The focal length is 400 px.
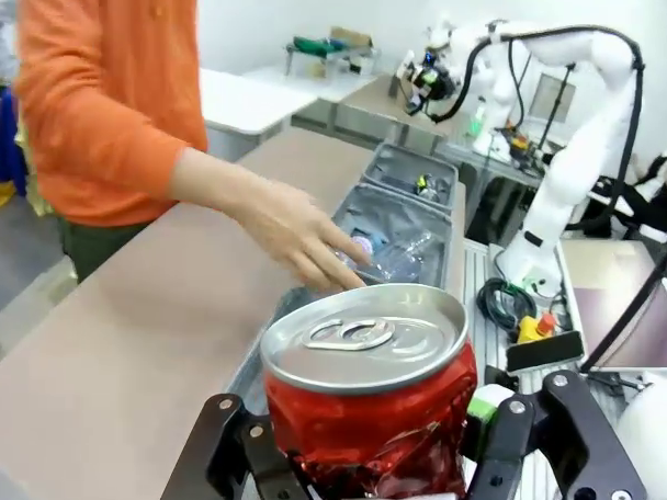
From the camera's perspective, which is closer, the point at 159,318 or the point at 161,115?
the point at 159,318

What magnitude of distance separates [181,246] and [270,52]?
286.6cm

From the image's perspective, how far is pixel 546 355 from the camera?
671mm

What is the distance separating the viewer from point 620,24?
2.33m

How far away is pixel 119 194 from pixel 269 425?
2.289ft

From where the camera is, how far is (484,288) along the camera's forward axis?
961 millimetres

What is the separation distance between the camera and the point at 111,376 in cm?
43.9

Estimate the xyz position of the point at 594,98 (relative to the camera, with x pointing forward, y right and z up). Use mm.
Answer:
(2737, 2246, 1318)

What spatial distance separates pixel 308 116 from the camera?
3651 millimetres

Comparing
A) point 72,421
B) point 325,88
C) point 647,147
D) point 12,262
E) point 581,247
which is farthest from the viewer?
point 647,147

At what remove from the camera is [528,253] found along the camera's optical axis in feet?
3.19

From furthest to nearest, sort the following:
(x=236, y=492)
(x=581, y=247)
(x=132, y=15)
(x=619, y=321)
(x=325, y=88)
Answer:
(x=325, y=88), (x=581, y=247), (x=619, y=321), (x=132, y=15), (x=236, y=492)

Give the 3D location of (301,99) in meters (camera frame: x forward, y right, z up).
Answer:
(1.524, -0.129, 0.608)

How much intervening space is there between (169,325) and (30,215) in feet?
5.61

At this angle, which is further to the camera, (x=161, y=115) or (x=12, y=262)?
(x=12, y=262)

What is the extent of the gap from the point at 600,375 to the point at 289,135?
1.08m

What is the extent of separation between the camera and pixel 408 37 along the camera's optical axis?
10.033 ft

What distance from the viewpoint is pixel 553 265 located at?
100.5 cm

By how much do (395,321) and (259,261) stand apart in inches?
23.48

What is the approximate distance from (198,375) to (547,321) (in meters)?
0.73

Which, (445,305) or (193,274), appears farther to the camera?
(193,274)

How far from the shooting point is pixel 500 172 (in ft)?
6.36

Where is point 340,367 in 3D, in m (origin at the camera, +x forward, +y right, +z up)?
(0.092, 0.002, -0.028)
